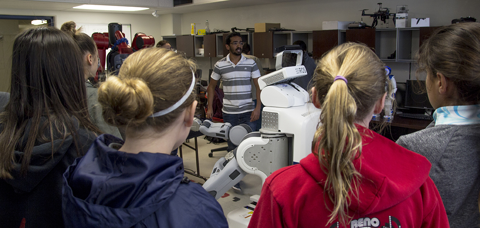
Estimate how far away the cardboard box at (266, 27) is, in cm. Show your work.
Endpoints: (254, 27), (280, 26)
Real size ≈ 38.9 cm
Apparent size = √((280 − 254)² + (27 − 26)²) = 26 px
Focal length ≈ 350 px
Distance = focal length × real size ÷ apparent size = 350 × 38.9 ÷ 26 = 523.7 cm
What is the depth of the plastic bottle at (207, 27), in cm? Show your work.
Endpoints: (206, 20), (208, 33)
Real size ≈ 26.1 cm
Apparent size = √((208 − 206)² + (33 − 20)²) = 13 px
Distance = focal length × real size ÷ apparent size = 350 × 26.1 ÷ 13 = 702.7 cm
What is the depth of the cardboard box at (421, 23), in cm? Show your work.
Endpoints: (410, 22), (429, 22)
Real size ≈ 20.2 cm
Apparent size = 429 − 410 = 19 px
Distance = focal length × real size ÷ apparent size = 350 × 20.2 ÷ 19 = 372.1 cm
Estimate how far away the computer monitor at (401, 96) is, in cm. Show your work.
Endpoints: (401, 82), (399, 108)
Real size ≈ 28.2 cm
Apparent size = √((401 − 399)² + (108 − 82)²) = 26 px
Distance = focal length × real size ÷ apparent size = 350 × 28.2 ÷ 26 = 379.6 cm
